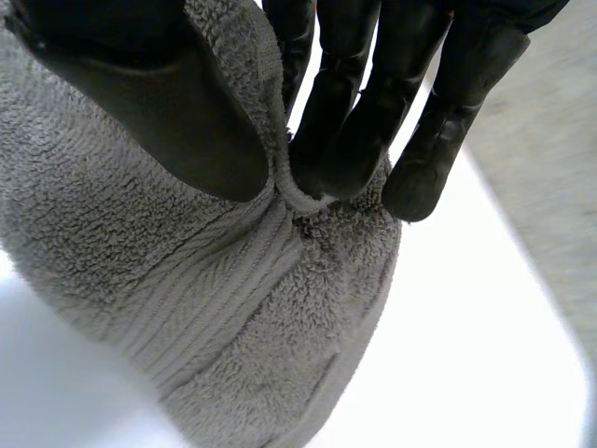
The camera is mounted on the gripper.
Depth estimate for the spot at pixel (595, 111), please. In meters, please. Round it. Leave out the unit. -> 0.48
Distance of the spot at pixel (578, 291) from the lens? In meters, please. Round it. Leave out the unit. -> 0.55
Depth difference? the spot at pixel (578, 286) vs. the spot at pixel (492, 404). In meters, please. Round it. Leave out the unit. -> 0.14
How distant is the spot at pixel (578, 291) from the spot at pixel (530, 75)? In meters, please. Round it. Leave out the unit. -> 0.33
How far away does the spot at pixel (519, 142) sit from the point where this was shot? In meters, please. Round it. Leave out the unit. -> 0.55
Checking: how far is the spot at pixel (530, 75) from my camera right now? In meters, please. Round it. Leave out the unit. -> 0.52
